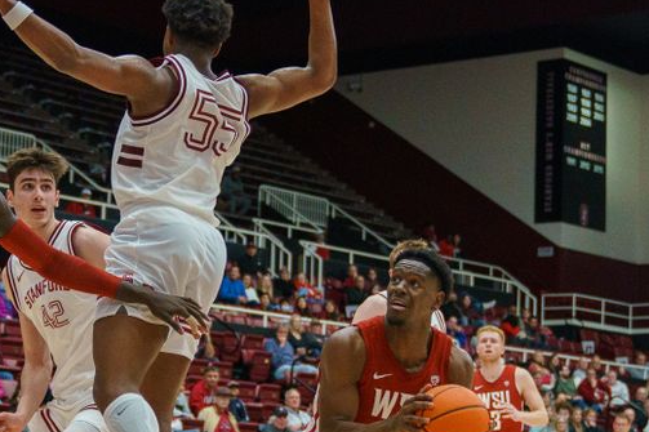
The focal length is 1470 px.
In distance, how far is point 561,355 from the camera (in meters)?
24.8

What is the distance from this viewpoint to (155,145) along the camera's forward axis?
5.74 m

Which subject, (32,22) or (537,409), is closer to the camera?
(32,22)

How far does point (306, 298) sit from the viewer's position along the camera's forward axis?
22214mm

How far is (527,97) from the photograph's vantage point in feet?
104

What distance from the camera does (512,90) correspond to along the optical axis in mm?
31857

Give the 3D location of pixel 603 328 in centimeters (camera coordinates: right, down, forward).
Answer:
(578, 233, 3058)

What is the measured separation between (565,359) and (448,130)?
927 cm

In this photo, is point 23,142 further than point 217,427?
Yes

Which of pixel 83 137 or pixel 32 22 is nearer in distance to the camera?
pixel 32 22

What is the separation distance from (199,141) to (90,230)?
1231 mm

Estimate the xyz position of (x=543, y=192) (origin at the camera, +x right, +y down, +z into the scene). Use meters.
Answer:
(4.67, -0.49, 31.40)

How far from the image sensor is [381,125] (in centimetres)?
3389

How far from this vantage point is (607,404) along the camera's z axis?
77.8ft

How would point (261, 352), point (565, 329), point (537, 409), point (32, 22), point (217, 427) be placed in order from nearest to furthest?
1. point (32, 22)
2. point (537, 409)
3. point (217, 427)
4. point (261, 352)
5. point (565, 329)

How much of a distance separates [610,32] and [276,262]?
32.5ft

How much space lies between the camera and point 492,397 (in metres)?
11.9

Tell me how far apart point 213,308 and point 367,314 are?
11.6 m

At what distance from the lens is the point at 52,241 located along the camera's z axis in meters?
6.92

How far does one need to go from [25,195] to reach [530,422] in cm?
539

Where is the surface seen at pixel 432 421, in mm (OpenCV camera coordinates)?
(432, 818, 5850)

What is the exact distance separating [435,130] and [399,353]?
27.3m

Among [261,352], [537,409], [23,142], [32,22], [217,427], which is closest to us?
[32,22]
